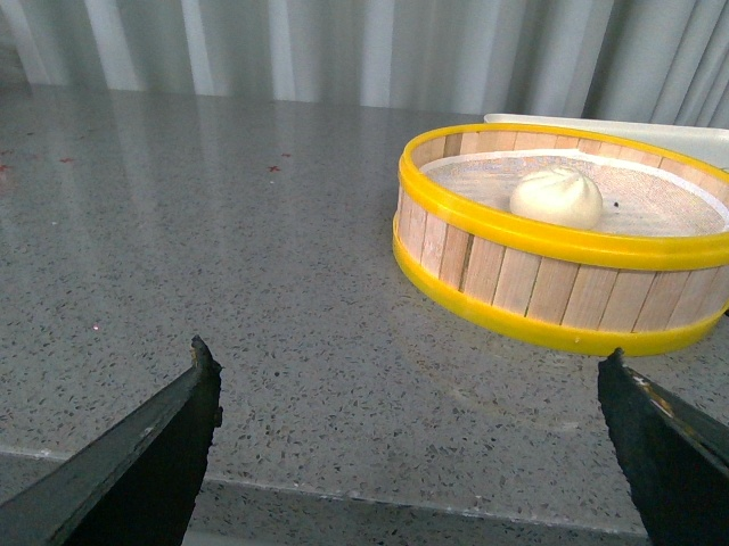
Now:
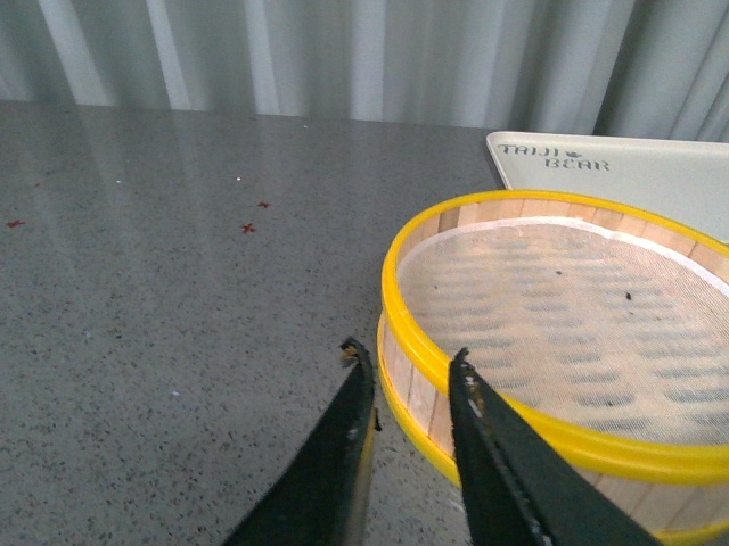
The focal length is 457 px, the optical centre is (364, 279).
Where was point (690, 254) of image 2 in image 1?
[659, 167]
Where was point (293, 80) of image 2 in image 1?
[308, 68]
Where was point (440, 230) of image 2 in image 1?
[445, 154]
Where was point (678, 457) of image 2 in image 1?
[635, 242]
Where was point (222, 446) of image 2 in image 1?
[265, 290]
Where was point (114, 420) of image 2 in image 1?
[171, 274]
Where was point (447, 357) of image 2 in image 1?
[454, 194]
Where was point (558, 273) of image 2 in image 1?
hidden
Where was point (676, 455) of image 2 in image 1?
[633, 240]
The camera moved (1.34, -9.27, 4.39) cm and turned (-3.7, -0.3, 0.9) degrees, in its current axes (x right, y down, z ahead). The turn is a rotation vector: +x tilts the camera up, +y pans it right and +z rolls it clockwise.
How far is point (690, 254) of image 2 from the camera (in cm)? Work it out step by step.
Same point in image 1: (659, 167)
Lens distortion: small
With the camera's turn undone = (659, 167) rotated by (3.7, 0.3, -0.9) degrees = (666, 130)
Parallax in y = 130 - 254 = -124 px
Pixels from centre = 130 - 279 = -149 px
Depth = (focal length · move down - pixels from centre · move ahead) / parallax = (457 · (-9.27) - (-149) · 4.39) / (-124) = (-4236.39 - (-654.11)) / (-124) = -3582.28 / (-124) = 28.9 cm
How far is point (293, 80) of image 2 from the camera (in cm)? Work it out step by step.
Same point in image 1: (308, 68)
Lens distortion: small
With the camera's turn undone = (308, 68) rotated by (3.7, 0.3, -0.9) degrees = (305, 32)
Parallax in y = 32 - 80 = -48 px
Pixels from centre = 32 - 279 = -247 px
Depth = (focal length · move down - pixels from centre · move ahead) / parallax = (457 · (-9.27) - (-247) · 4.39) / (-48) = (-4236.39 - (-1084.33)) / (-48) = -3152.06 / (-48) = 65.7 cm
